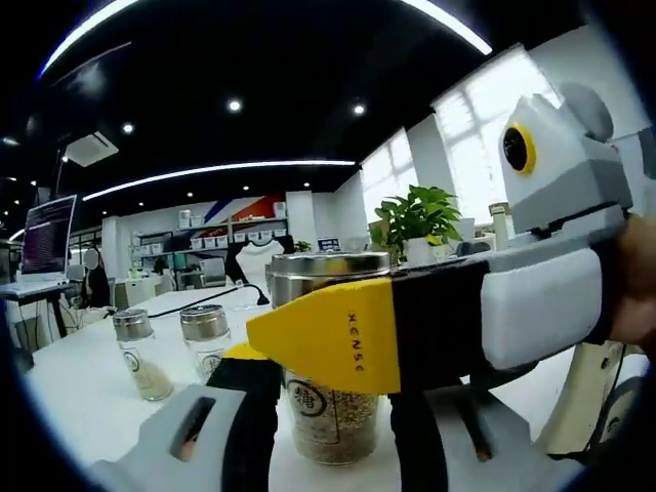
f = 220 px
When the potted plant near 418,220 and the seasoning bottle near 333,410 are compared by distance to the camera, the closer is the seasoning bottle.
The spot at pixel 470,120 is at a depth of 6.1 feet.
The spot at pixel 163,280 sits 9.6 feet from the camera.
